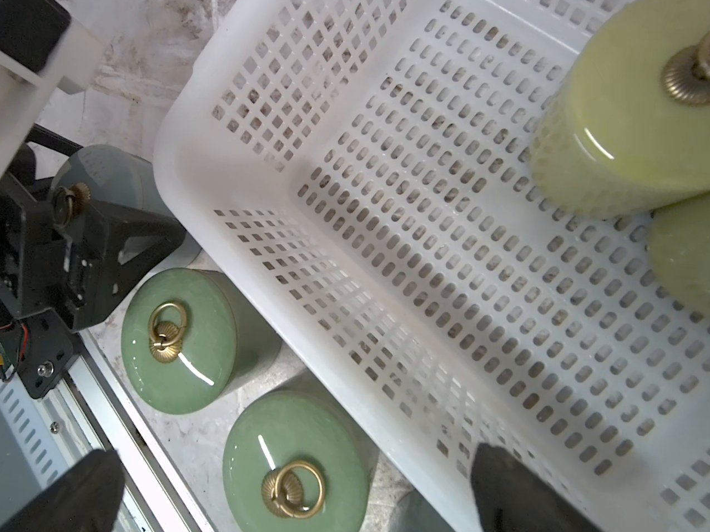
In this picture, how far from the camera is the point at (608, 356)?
248 millimeters
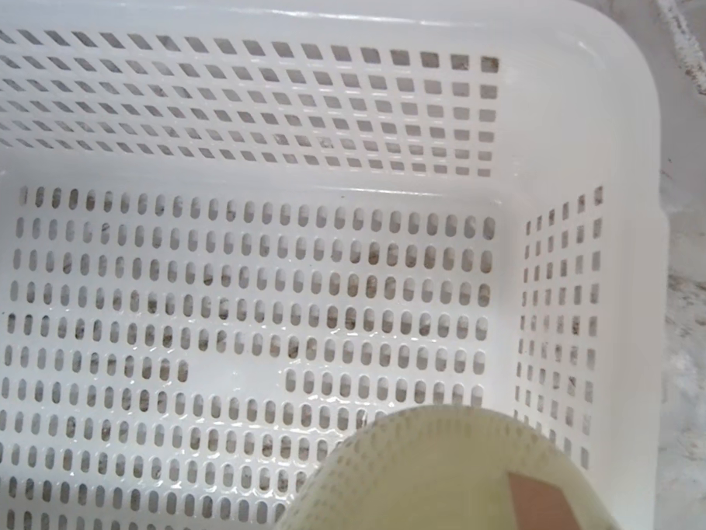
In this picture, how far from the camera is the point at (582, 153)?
178 millimeters
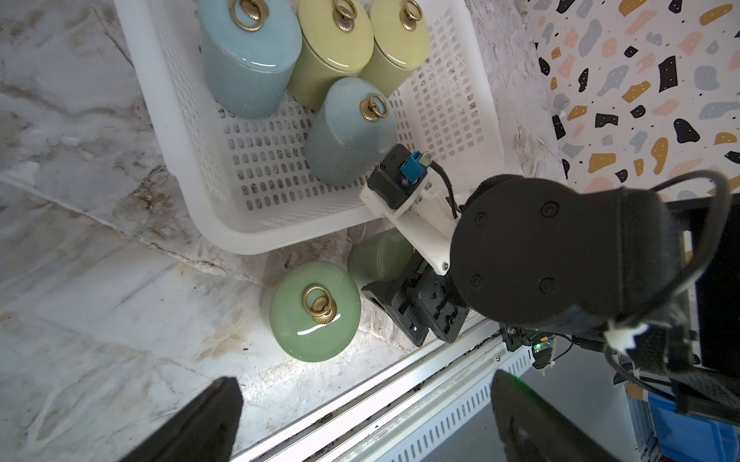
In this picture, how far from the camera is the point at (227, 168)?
274 millimeters
